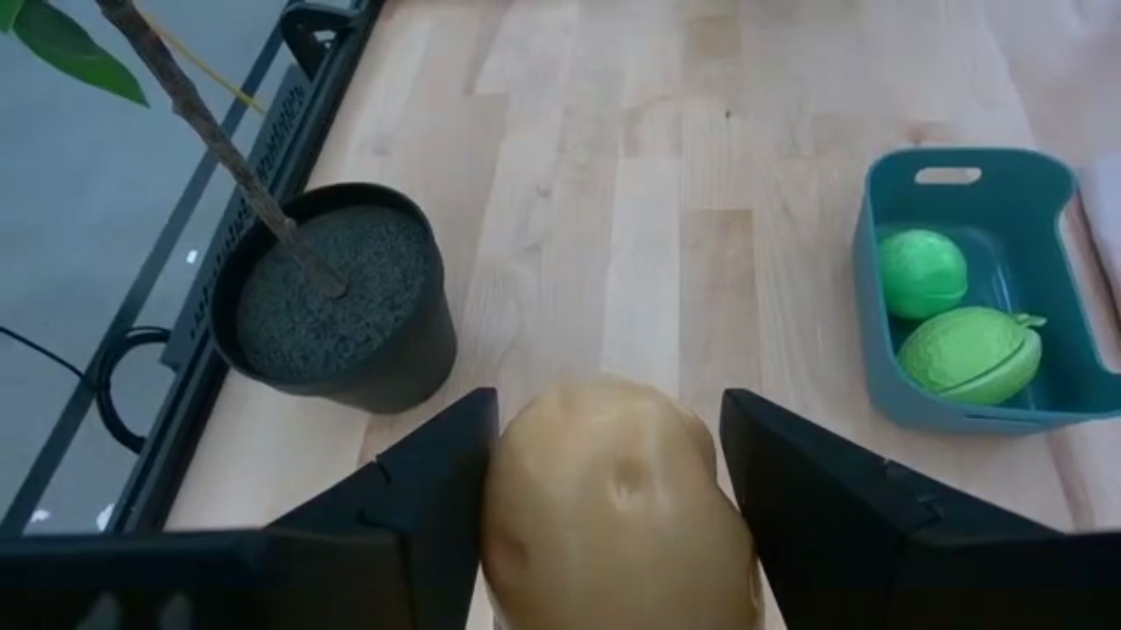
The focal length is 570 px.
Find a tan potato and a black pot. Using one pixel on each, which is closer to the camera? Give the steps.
Tan potato: pixel (620, 550), depth: about 7.6 cm
Black pot: pixel (387, 382), depth: about 29.4 cm
Depths: 7.6 < 29.4
Closer: tan potato
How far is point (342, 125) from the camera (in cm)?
48.0
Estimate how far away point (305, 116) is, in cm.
47.1
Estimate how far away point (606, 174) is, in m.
0.412
